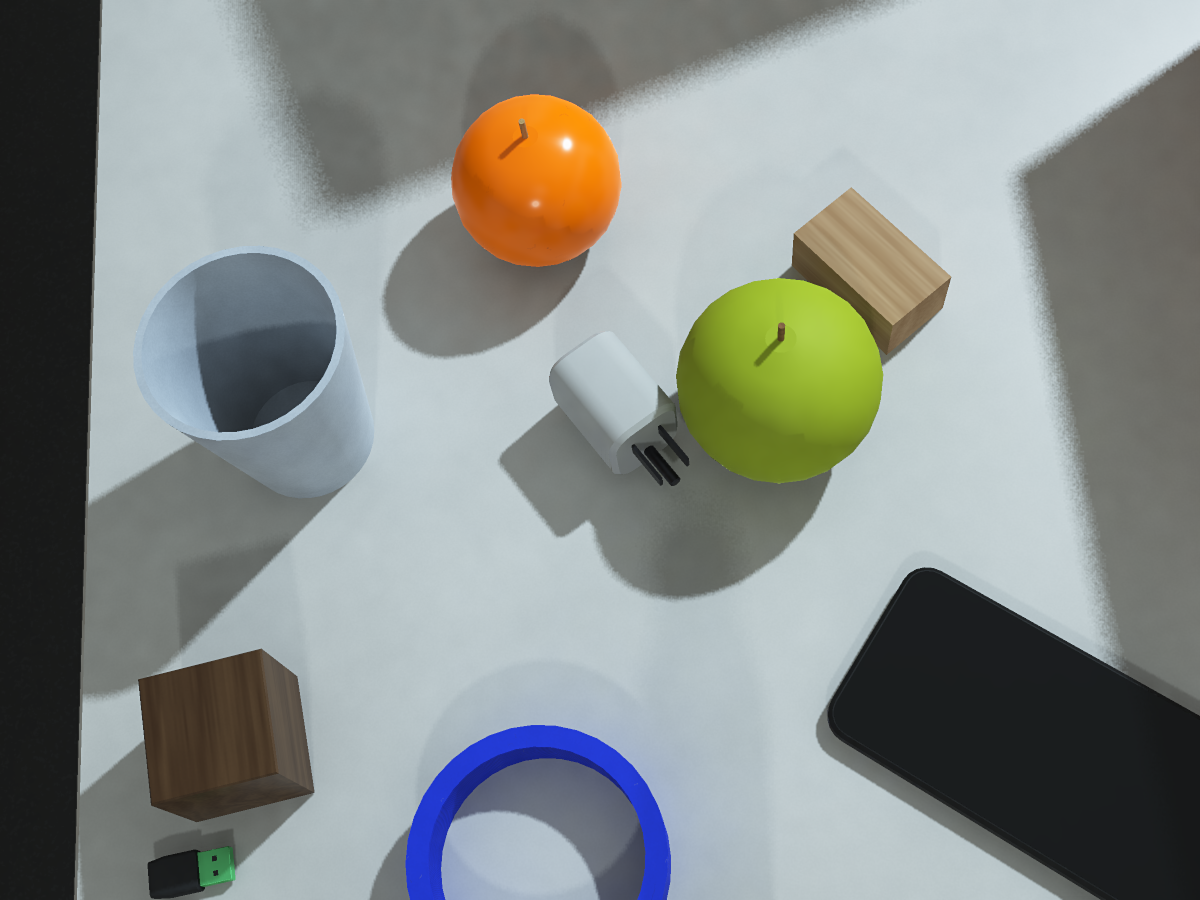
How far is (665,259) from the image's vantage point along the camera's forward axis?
599 mm

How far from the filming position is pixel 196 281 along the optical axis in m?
0.518

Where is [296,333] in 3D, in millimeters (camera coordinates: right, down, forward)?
(-120, -46, 558)

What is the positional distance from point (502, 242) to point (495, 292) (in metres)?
0.040

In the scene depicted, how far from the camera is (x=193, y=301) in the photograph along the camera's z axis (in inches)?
20.62

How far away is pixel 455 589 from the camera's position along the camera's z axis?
553 mm

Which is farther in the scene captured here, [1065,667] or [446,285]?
[446,285]

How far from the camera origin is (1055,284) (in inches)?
22.76

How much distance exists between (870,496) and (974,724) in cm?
9.6

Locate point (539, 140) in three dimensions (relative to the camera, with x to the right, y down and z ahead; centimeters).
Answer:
(-2.4, -12.1, 55.1)

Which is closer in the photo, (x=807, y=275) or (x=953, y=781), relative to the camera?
(x=953, y=781)

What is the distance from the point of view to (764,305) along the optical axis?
1.672 ft

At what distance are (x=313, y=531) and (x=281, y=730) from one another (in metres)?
0.093

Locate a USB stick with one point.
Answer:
(190, 872)

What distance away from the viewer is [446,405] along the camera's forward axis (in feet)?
1.914

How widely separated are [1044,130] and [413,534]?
318mm

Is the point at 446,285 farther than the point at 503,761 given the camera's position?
Yes

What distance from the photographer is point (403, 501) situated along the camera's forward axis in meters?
0.569

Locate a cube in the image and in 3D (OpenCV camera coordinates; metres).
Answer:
(224, 736), at (-0.131, 0.100, 0.493)
